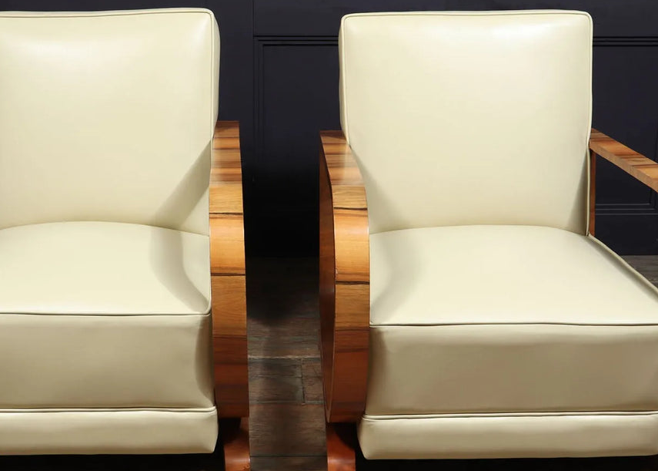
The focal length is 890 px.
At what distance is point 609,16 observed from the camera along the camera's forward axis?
2775 mm

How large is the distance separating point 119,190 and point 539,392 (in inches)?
38.1

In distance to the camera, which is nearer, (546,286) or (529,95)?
(546,286)

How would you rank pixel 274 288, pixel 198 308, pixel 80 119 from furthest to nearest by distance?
pixel 274 288, pixel 80 119, pixel 198 308

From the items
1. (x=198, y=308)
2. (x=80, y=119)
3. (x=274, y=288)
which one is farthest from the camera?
(x=274, y=288)

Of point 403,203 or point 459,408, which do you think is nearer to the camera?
point 459,408

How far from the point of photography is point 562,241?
1899 millimetres

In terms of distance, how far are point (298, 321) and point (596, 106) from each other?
1.20 m

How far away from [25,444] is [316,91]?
1535 mm

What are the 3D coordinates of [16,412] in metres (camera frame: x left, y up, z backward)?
(0.57, -0.32, -1.58)

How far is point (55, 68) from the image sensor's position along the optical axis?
1910mm

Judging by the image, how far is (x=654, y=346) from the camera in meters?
1.60

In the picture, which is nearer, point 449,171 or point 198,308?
point 198,308

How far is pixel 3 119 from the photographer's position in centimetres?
190

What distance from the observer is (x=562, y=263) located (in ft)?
5.81

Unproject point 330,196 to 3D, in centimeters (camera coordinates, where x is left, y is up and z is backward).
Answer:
(0, 8, -185)

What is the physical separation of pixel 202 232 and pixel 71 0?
43.1 inches

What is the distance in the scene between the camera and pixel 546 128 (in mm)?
1980

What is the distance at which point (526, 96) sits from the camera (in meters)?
1.97

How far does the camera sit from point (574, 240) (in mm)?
1927

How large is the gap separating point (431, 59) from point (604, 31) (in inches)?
41.7

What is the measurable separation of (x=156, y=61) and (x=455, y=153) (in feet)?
2.25

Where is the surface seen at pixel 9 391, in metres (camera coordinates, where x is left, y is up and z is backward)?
(0.57, -0.28, -1.56)
